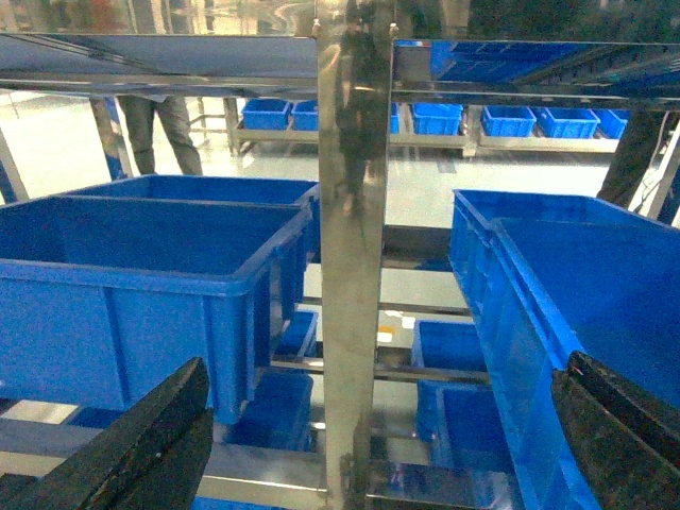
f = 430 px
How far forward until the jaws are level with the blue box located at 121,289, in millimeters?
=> 262 millimeters
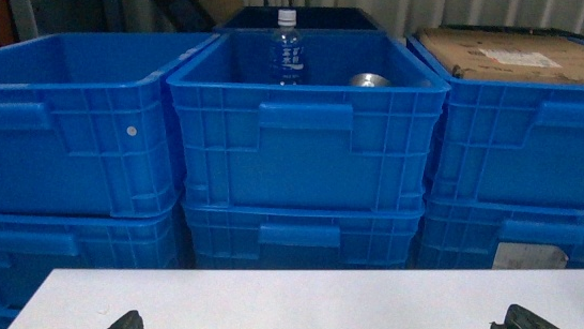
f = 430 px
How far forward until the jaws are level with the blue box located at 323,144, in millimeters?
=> 398 millimeters
